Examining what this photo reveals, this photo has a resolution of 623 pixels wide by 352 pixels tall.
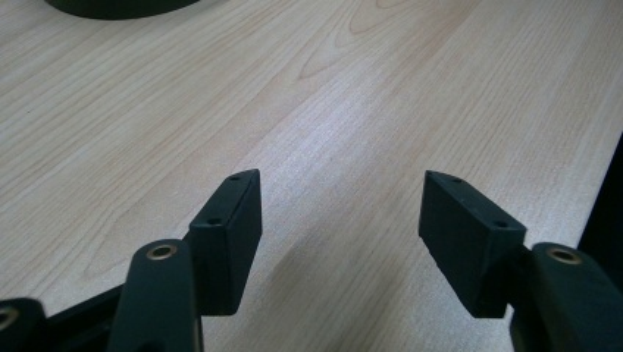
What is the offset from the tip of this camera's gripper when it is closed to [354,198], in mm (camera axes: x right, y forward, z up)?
(8, 18, -2)

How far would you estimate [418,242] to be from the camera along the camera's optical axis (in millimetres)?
123

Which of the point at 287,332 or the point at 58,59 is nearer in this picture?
the point at 287,332

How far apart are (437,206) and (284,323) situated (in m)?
0.065

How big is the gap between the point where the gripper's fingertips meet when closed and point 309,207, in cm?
2.1

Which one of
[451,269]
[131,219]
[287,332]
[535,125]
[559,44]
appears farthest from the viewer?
[559,44]

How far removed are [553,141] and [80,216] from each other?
0.209 m

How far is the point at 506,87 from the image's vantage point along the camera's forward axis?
0.161 m

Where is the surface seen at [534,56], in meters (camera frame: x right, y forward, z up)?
(0.121, 0.172, 0.065)

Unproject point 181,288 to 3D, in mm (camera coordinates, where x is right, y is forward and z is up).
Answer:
(-23, 56, -20)

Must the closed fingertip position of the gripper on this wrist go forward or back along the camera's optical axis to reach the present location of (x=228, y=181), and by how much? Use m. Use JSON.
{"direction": "back", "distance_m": 0.024}

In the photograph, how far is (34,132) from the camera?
15.1 cm

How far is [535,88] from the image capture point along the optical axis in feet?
0.527

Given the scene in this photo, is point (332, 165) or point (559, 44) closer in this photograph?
point (332, 165)

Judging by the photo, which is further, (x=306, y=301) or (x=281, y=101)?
(x=281, y=101)

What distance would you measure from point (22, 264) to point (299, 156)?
0.377 ft

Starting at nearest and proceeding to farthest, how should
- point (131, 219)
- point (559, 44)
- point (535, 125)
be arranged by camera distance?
point (131, 219) → point (535, 125) → point (559, 44)

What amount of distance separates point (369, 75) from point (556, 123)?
0.092 meters

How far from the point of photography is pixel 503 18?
0.188m

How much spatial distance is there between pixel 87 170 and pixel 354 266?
123mm

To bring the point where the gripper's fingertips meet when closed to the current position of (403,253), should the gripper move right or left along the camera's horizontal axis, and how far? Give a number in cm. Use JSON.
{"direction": "right", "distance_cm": 2.5}

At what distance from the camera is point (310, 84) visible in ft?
0.539

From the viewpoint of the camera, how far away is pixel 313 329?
0.108 metres

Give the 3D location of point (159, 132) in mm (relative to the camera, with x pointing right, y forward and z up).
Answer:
(-72, 151, 21)

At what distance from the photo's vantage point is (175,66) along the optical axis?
0.173 meters

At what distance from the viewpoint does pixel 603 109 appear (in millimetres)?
153

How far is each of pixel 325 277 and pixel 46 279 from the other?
4.09 inches
